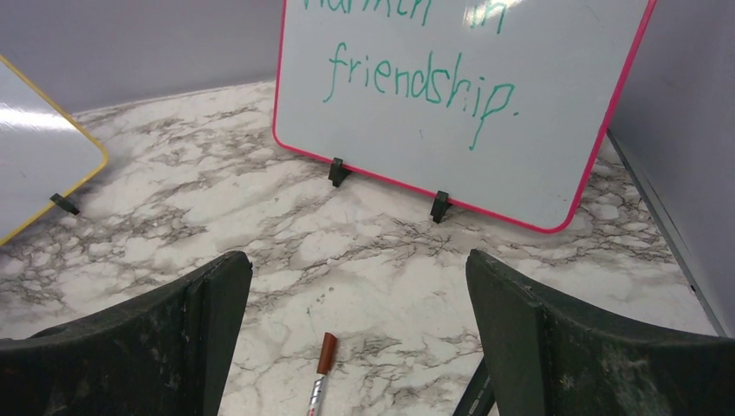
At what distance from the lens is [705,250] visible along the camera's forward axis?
0.38 meters

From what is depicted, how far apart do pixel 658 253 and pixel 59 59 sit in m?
0.99

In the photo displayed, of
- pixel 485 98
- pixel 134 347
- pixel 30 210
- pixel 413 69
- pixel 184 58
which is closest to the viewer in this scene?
pixel 134 347

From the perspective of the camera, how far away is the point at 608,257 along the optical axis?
0.40m

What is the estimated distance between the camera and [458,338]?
381 millimetres

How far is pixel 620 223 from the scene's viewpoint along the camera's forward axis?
42.4 centimetres

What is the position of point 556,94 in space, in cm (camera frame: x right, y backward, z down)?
(18.3, -36.5, -11.3)

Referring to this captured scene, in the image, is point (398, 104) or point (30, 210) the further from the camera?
point (30, 210)

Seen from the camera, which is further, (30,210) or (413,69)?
(30,210)

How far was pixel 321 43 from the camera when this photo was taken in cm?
48.7

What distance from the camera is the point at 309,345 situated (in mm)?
403

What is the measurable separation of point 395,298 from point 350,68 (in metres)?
0.29

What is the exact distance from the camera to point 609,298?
1.242 feet

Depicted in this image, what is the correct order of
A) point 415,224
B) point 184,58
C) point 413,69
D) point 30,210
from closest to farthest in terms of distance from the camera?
point 413,69 < point 415,224 < point 30,210 < point 184,58

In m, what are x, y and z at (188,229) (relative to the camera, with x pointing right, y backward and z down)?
(-0.255, -0.527, 0.026)

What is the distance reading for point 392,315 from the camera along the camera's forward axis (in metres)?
0.41

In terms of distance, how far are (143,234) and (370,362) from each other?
38.1 centimetres

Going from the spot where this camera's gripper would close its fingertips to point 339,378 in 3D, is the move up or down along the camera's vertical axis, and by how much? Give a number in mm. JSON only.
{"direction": "down", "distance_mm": 151}

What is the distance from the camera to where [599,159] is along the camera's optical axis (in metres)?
0.48

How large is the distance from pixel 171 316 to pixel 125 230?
550mm

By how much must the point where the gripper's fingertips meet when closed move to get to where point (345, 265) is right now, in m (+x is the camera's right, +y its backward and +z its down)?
(-0.024, -0.302, 0.047)

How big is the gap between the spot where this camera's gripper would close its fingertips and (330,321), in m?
0.29

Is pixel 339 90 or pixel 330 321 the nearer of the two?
pixel 330 321

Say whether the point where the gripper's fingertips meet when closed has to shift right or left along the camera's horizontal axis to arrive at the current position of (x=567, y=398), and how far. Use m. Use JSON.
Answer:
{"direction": "right", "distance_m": 0.044}

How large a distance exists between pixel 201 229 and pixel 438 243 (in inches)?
12.82

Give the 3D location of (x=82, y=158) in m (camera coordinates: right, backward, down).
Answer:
(-0.451, -0.584, -0.083)

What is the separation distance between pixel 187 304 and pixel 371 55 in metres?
0.42
